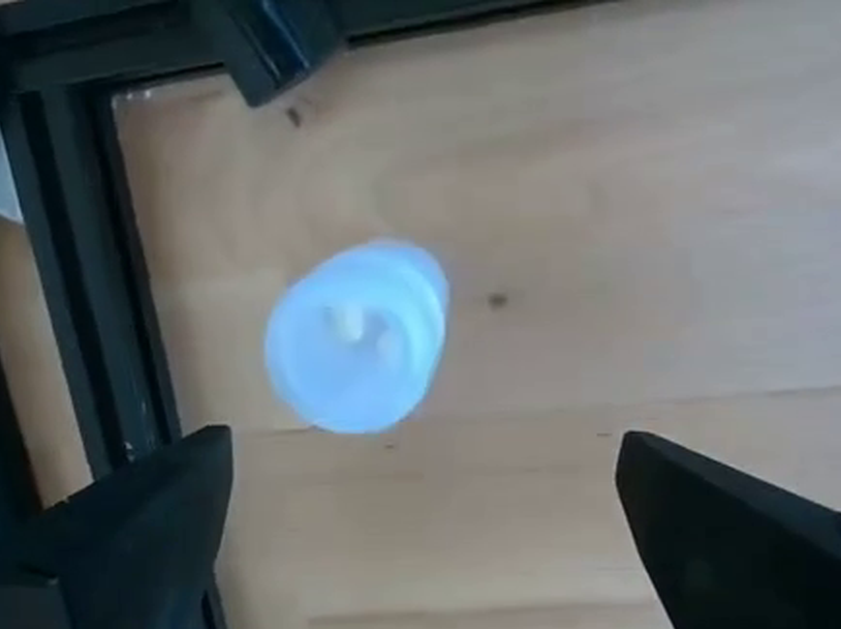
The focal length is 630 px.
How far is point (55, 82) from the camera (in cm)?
15.1
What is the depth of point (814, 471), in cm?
16.6
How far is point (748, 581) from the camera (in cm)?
7.5
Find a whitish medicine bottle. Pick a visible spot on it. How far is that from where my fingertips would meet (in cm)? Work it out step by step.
Where the fingertips would meet: at (428, 463), depth ≈ 11.0 cm
Whitish medicine bottle: at (355, 362), depth ≈ 11.6 cm
Ahead = object depth - fingertip depth = 11.6 - 11.0 = 0.6 cm
Right of the fingertips ≈ -1.3 cm
Down from the fingertips ≈ -1.7 cm
Distance = √(ahead² + right² + down²) = √(0.6² + (-1.3)² + (-1.7)²) = 2.2 cm
